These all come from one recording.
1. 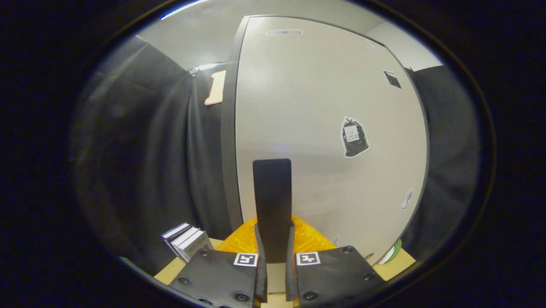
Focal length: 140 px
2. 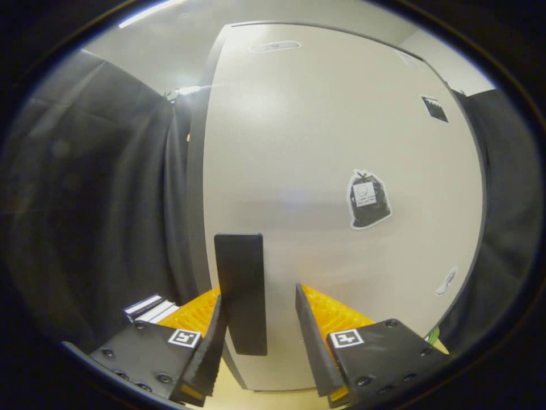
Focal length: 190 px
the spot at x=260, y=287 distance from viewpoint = 11 cm.
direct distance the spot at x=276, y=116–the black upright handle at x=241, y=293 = 16 cm.
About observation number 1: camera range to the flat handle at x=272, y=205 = 11 cm.
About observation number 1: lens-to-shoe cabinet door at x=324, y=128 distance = 15 cm.
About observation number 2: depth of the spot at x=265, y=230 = 14 cm.
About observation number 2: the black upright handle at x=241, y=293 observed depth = 11 cm.
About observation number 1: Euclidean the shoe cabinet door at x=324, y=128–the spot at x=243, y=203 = 14 cm.
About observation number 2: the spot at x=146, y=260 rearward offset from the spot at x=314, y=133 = 47 cm.
